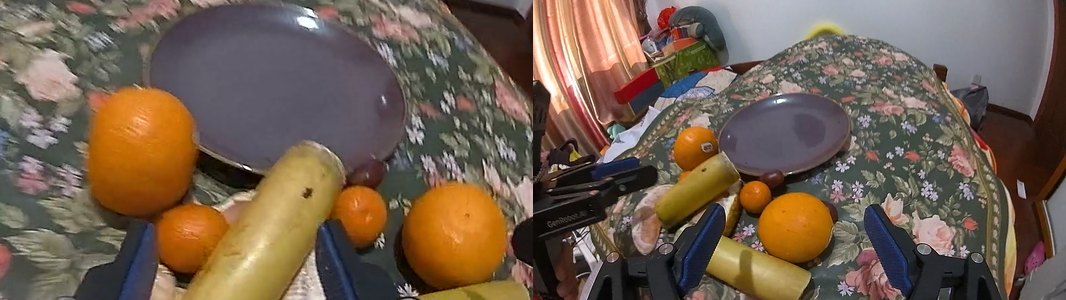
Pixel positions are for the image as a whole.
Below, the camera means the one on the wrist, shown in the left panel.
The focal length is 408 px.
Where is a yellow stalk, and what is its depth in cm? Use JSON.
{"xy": [261, 255], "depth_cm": 15.9}
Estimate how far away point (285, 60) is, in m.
0.331
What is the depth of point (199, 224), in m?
0.184
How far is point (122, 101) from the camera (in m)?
0.194
